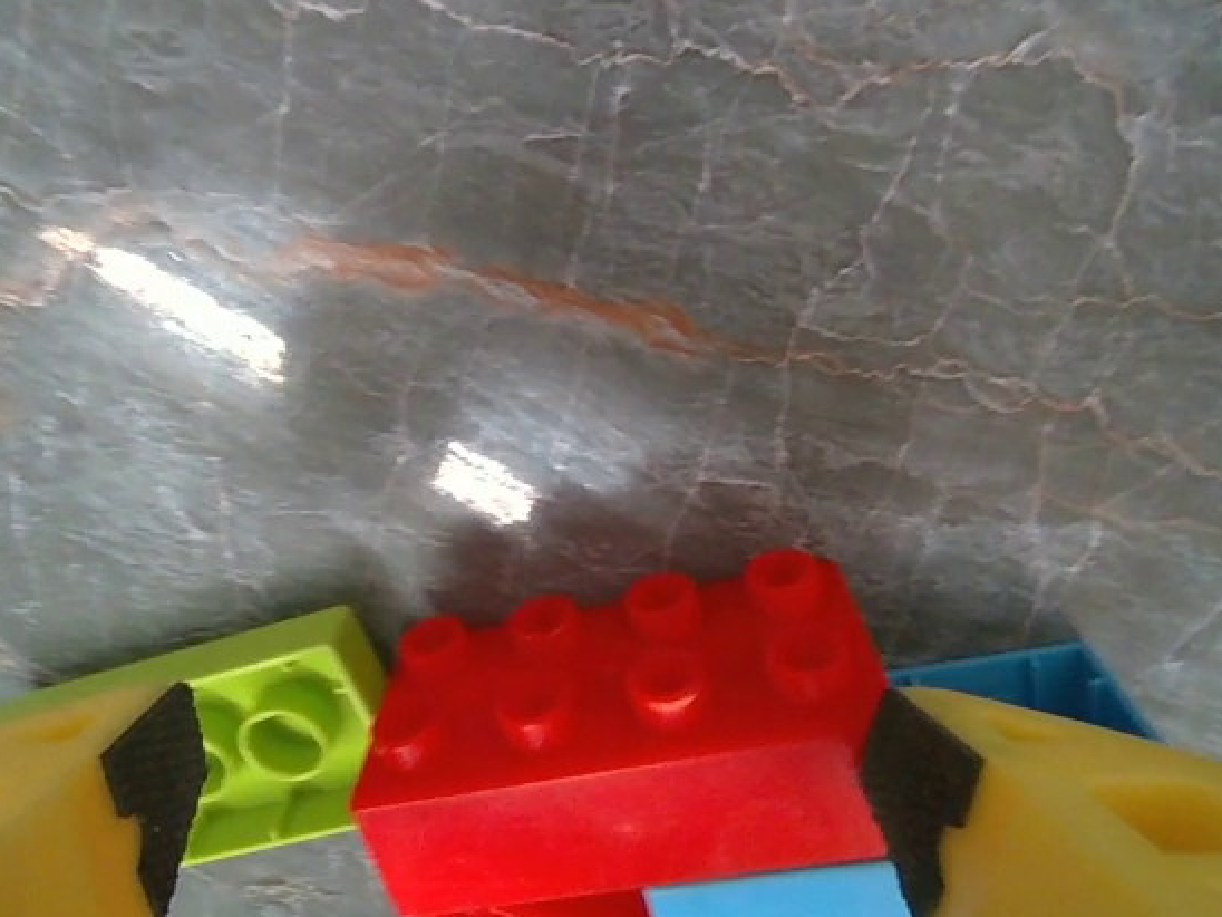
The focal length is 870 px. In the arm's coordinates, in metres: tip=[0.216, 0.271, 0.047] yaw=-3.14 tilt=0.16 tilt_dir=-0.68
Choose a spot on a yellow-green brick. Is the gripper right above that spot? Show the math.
Yellow-green brick: at (279, 739)
Going straight down, the gripper lands at: (549, 652)
Gap right in the picture ≈ -0.041 m
Gap up in the picture ≈ -0.026 m
Picture right, in the arm's axes = (cos(yaw), sin(yaw)) = (cos(-3.14), sin(-3.14)) = (-1.000, -0.002)
Picture up, in the arm's axes = (-sin(yaw), cos(yaw)) = (0.002, -1.000)
Move = gap right × picture right + gap up × picture up = -0.041 × (-1.000, -0.002) + (-0.026) × (0.002, -1.000) = (0.041, 0.026) m
New position = tip + move = (0.216, 0.271) + (0.041, 0.026) = (0.257, 0.297) m
Distance to move = √(0.041² + 0.026²) = 0.049 m
Lined up (within 0.02 m)? 0.049 ≥ 0.02, so no
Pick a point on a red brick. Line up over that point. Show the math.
Red brick: at (614, 706)
Going straight down, the gripper lands at: (549, 652)
Gap right in the picture ≈ 0.008 m
Gap up in the picture ≈ -0.004 m
Picture right, in the arm's axes = (cos(yaw), sin(yaw)) = (cos(-3.14), sin(-3.14)) = (-1.000, -0.002)
Picture up, in the arm's axes = (-sin(yaw), cos(yaw)) = (0.002, -1.000)
Move = gap right × picture right + gap up × picture up = 0.008 × (-1.000, -0.002) + (-0.004) × (0.002, -1.000) = (-0.008, 0.004) m
New position = tip + move = (0.216, 0.271) + (-0.008, 0.004) = (0.208, 0.275) m
Distance to move = √((-0.008)² + 0.004²) = 0.009 m
Lined up already (within 0.02 m)? 0.009 < 0.02, so yes
